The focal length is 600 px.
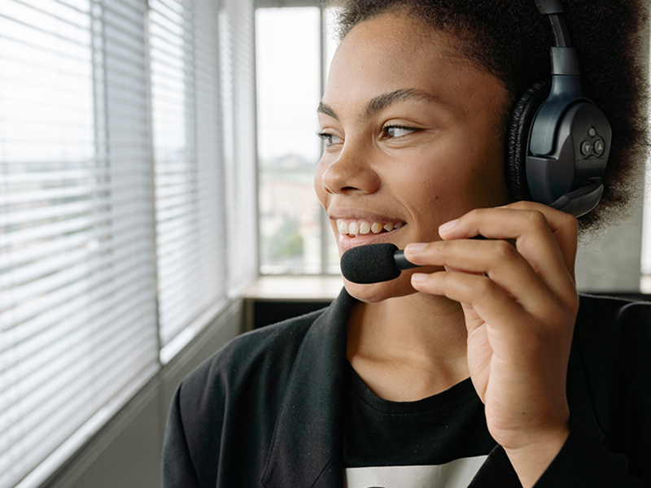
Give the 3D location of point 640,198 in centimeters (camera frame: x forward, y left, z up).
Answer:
(114, -61, 9)

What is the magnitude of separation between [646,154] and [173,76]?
5.97 feet

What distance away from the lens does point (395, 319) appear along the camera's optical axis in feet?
3.32

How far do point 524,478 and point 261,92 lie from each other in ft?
11.5

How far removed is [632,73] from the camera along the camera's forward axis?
3.25ft

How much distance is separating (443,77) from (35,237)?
1022mm

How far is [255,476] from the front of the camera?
935 mm

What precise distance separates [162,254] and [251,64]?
1966 millimetres

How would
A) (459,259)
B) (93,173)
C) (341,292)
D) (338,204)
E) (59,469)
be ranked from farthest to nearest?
1. (93,173)
2. (59,469)
3. (341,292)
4. (338,204)
5. (459,259)

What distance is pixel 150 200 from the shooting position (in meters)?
2.04

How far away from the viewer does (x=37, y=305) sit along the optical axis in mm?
1396

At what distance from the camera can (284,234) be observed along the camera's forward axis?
4098 millimetres

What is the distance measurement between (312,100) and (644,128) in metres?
3.08

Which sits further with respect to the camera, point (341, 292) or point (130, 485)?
point (130, 485)

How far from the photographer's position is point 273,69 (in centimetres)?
390

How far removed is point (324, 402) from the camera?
36.1 inches

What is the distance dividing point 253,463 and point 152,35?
5.42 ft

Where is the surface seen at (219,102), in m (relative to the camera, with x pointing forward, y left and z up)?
(3.08, 0.55, 0.73)

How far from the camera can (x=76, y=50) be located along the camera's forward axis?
159cm

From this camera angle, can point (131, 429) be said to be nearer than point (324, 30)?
Yes

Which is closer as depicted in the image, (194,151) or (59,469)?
(59,469)

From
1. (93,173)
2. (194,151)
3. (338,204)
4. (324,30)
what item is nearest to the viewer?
(338,204)

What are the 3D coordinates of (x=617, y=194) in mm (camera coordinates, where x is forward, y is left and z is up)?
(1081, -535, 90)
